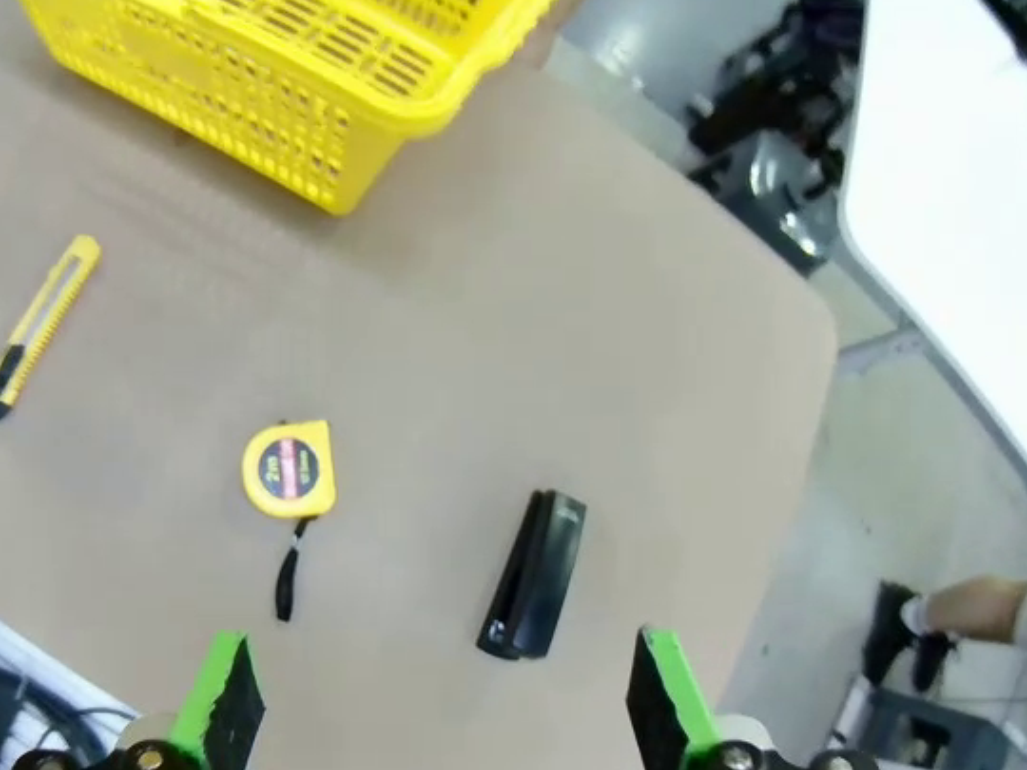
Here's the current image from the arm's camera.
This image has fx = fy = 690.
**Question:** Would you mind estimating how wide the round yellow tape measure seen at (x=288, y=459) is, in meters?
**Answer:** 0.056 meters

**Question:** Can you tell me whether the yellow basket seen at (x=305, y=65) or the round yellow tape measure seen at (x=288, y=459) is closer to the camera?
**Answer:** Pretty sure it's the yellow basket.

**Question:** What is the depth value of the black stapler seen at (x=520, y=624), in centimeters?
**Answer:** It's roughly 42.0 centimeters from the lens.

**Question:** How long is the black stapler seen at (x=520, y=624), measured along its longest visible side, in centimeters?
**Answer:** 11.6 centimeters.

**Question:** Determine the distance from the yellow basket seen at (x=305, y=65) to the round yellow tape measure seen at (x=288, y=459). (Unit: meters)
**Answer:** Around 0.237 meters, point to point.

